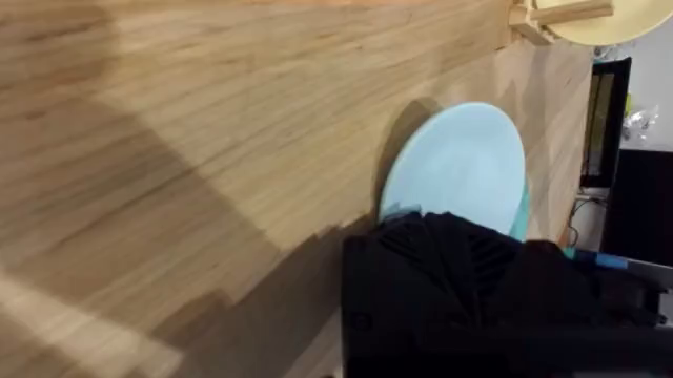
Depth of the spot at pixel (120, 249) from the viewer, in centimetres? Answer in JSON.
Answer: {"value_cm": 9.6}
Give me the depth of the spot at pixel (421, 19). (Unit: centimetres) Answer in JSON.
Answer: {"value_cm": 20.5}
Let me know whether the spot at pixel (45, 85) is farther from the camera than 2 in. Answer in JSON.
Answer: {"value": true}
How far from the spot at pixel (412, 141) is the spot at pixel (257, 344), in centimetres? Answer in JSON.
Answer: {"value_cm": 11.9}
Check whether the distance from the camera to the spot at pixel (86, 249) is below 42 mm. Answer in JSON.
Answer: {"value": false}
